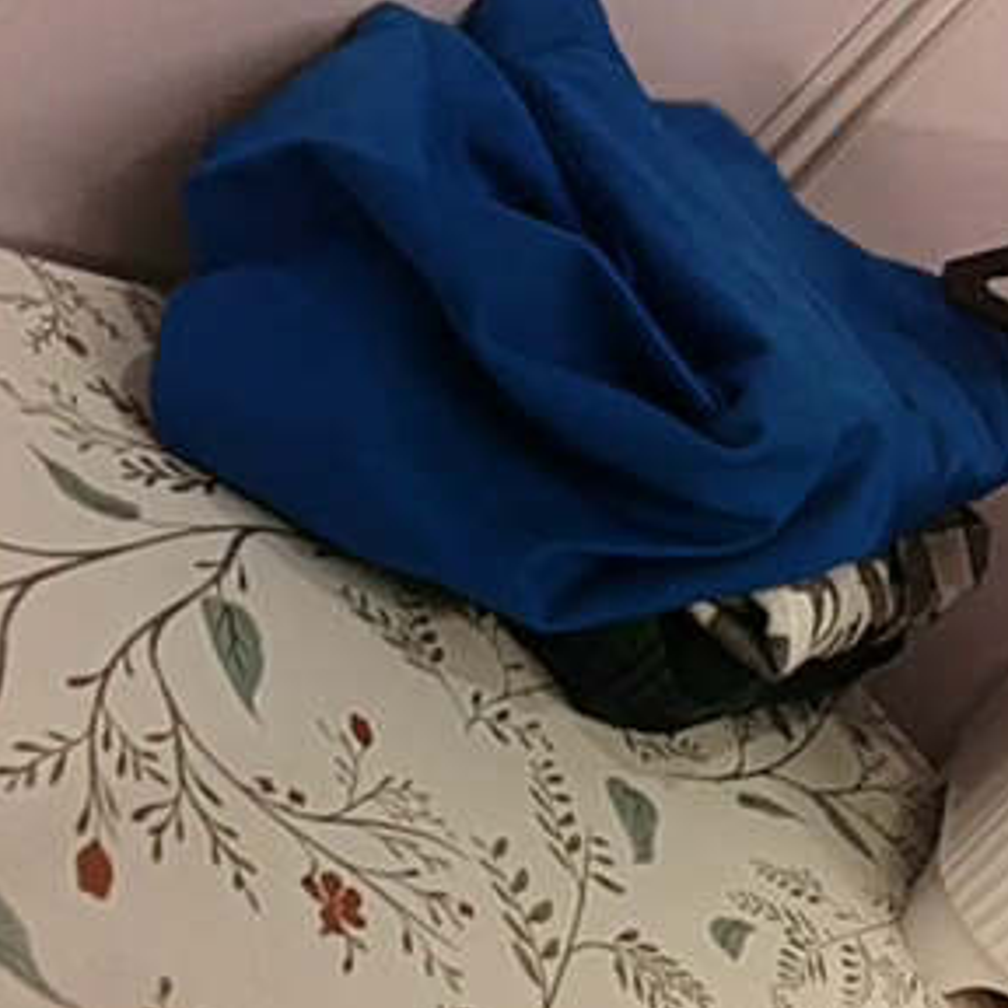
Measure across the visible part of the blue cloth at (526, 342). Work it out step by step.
Physical size ≈ 18.3 cm
Endpoints: (252, 117), (810, 574)
Size in the image = √((810 − 252)² + (574 − 117)²) = 721 px
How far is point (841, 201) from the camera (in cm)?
62.6
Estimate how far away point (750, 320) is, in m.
0.281
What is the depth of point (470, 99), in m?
0.328
